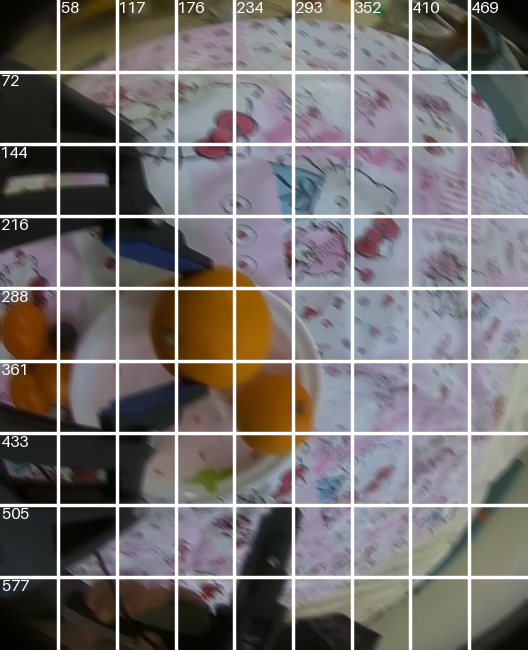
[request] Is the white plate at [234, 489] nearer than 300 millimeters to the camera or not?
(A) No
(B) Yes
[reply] B
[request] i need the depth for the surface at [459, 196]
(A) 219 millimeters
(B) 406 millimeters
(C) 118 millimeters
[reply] A
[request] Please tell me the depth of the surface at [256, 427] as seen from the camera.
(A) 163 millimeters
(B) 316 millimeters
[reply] A
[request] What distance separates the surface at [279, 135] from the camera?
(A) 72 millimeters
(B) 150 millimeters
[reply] B
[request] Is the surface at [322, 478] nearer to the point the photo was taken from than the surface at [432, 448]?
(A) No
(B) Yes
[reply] B
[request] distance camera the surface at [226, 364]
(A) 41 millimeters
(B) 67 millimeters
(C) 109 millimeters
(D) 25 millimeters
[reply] C
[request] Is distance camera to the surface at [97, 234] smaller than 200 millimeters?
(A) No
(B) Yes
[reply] B
